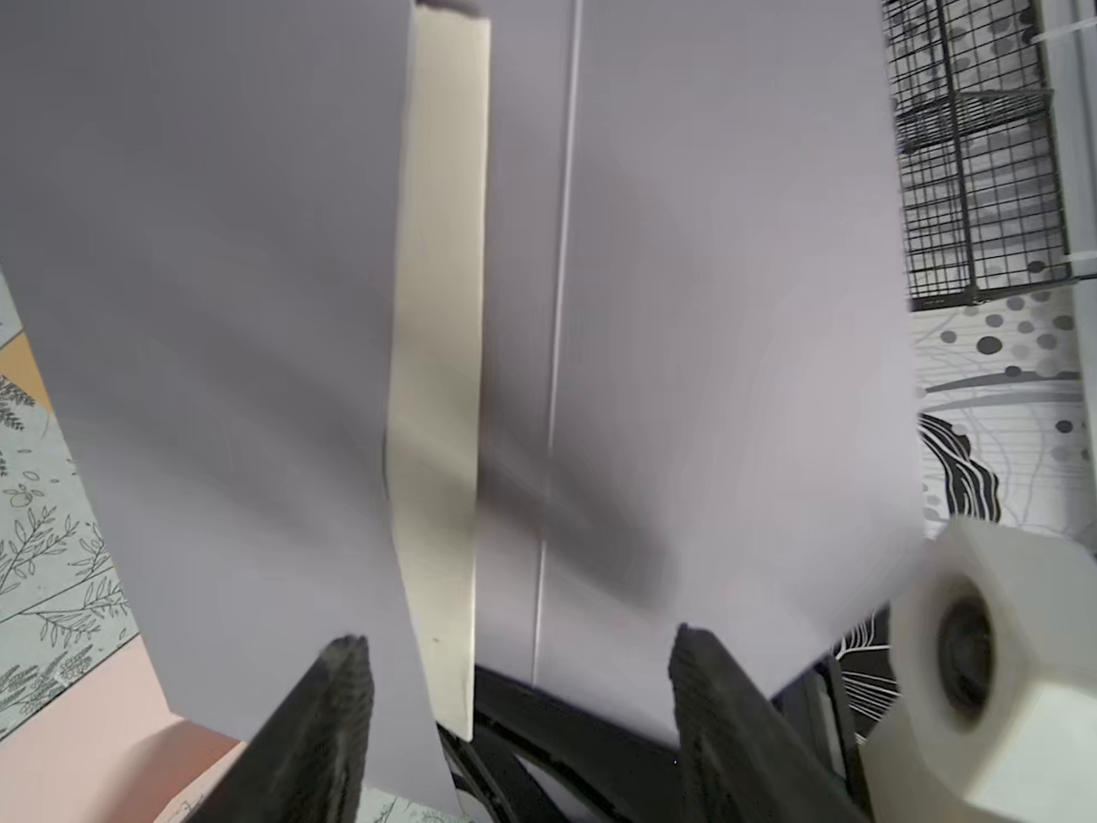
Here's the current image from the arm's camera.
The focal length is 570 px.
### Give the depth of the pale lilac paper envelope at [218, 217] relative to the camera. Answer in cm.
9.0 cm

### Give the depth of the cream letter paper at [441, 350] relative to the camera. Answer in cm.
9.2 cm

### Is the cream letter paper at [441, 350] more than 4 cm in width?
no

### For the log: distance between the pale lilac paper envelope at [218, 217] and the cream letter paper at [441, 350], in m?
0.040 m

